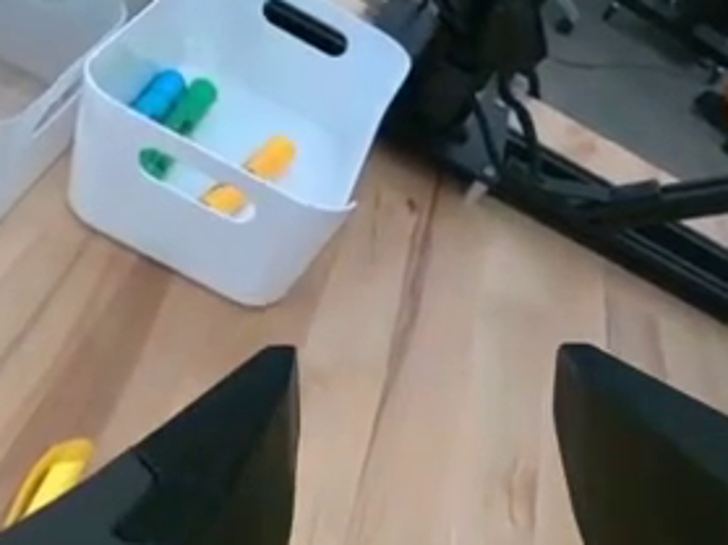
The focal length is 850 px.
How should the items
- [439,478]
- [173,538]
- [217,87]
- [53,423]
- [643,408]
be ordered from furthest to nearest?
1. [217,87]
2. [439,478]
3. [53,423]
4. [643,408]
5. [173,538]

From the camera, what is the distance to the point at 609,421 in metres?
0.088

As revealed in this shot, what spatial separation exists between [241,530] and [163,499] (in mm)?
11

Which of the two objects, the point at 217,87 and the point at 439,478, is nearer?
the point at 439,478

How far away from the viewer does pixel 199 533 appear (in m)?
0.064

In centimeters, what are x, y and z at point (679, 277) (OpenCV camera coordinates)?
(23.2, 0.3, 62.3)

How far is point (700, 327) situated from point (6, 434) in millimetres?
479

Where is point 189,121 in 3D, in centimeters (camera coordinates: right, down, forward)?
(-10.1, -8.8, 48.4)

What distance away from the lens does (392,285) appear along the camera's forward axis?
0.490 m

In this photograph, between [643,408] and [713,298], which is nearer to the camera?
[643,408]

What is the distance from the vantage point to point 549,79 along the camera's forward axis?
9.594 feet

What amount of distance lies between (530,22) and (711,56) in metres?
3.593

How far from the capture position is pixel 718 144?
323.8 cm

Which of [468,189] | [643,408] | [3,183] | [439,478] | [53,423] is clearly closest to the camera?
[643,408]

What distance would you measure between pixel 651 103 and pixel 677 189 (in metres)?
2.851

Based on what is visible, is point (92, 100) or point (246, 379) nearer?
point (246, 379)

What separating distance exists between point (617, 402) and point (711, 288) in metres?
0.590

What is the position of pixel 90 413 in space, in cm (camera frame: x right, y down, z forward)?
(-11.3, 5.8, 34.9)

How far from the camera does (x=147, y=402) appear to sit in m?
0.365

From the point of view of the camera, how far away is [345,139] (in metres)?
0.538

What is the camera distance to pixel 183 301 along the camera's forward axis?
1.352 feet

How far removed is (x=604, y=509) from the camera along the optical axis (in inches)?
3.58

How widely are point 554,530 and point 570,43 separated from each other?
310.1 cm
